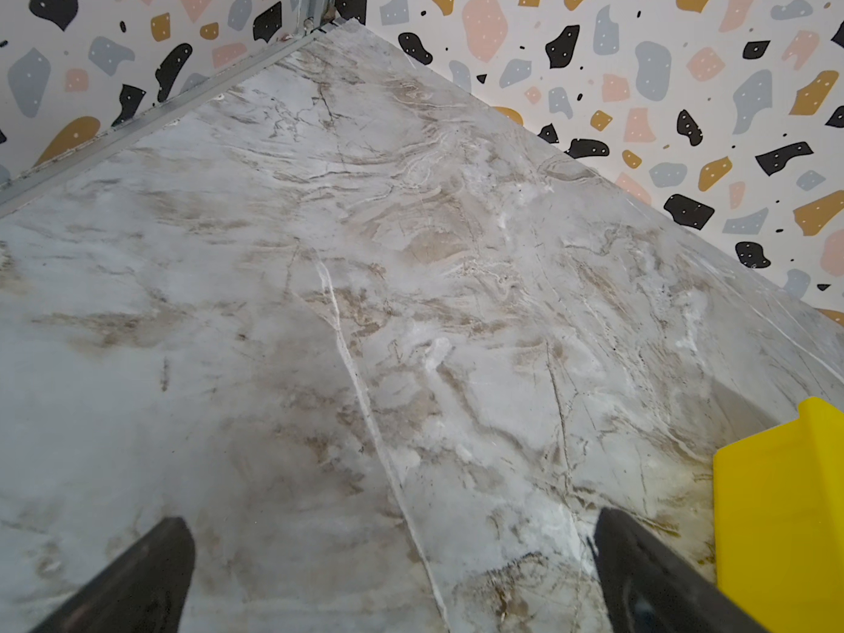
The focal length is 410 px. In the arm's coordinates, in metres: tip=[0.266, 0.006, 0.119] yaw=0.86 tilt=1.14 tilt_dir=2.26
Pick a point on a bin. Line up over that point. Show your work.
Bin: at (841, 525)
Where the gripper would land: (312, 575)
Offset right in the picture ≈ 0.242 m
Offset up in the picture ≈ 0.019 m
Picture right, in the arm's axes = (cos(yaw), sin(yaw)) = (cos(0.86), sin(0.86)) = (0.652, 0.758)
Picture up, in the arm's axes = (-sin(yaw), cos(yaw)) = (-0.758, 0.652)
Move = offset right × picture right + offset up × picture up = 0.242 × (0.652, 0.758) + 0.019 × (-0.758, 0.652) = (0.143, 0.196) m
Target = tip + move = (0.266, 0.006) + (0.143, 0.196) = (0.409, 0.202) m
Distance to move = √(0.143² + 0.196²) = 0.243 m
Lined up to begin with (within 0.02 m)? 0.243 ≥ 0.02, so no
